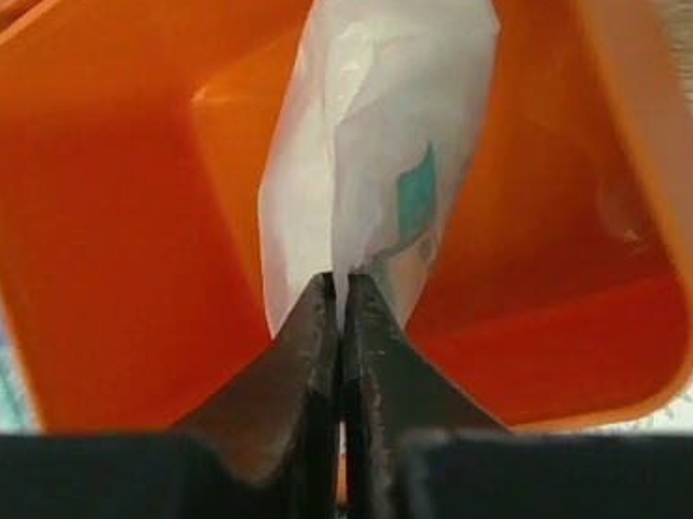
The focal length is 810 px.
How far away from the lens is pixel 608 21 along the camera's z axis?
6.85 inches

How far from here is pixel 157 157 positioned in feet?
1.150

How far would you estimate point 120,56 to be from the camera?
299 mm

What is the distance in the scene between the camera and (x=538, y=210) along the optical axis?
0.984 ft

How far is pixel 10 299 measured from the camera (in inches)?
10.92

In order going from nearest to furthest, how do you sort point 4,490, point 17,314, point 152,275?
point 4,490 < point 17,314 < point 152,275

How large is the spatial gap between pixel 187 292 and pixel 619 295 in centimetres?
17.3

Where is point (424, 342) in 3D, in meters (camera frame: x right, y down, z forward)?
(0.032, 0.033, 0.333)

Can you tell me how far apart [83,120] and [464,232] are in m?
0.157

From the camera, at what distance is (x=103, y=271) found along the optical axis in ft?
1.022

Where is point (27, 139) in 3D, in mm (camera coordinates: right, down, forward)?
(-118, -45, 296)

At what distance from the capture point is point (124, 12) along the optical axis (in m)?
0.258

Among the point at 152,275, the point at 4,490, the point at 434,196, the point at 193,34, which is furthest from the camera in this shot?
the point at 152,275

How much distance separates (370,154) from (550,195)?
0.169 meters

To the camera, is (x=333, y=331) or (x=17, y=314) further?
(x=17, y=314)

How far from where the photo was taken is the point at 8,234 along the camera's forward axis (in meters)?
0.282

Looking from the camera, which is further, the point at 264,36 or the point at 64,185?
the point at 264,36

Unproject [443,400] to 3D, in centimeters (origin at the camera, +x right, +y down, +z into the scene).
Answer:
(1.0, 1.5, 8.9)

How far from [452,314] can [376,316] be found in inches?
8.24

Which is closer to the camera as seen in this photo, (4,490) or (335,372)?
(4,490)

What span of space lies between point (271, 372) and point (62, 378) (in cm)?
20.9

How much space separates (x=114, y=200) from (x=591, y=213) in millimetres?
185

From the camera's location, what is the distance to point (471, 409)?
8.7cm
